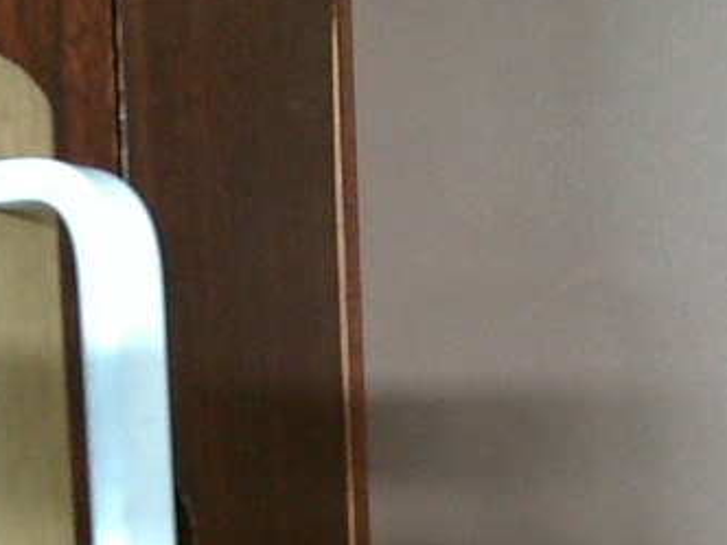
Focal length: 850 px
(1) The point at column 598, row 506: less than 170 millimeters from camera?
Solution: no
(2) What's the z-distance of the point at column 572, row 449 from the camera? A rough figure will do.
Solution: 259 millimeters
(3) The point at column 128, row 44 — depth? A rough figure will do.
Solution: 197 millimeters
(4) In this image, which is closer: the point at column 653, row 458 or the point at column 371, row 445?
Solution: the point at column 653, row 458
(5) Need depth of the point at column 500, row 340 from the camera. A rough figure will do.
Solution: 271 millimeters
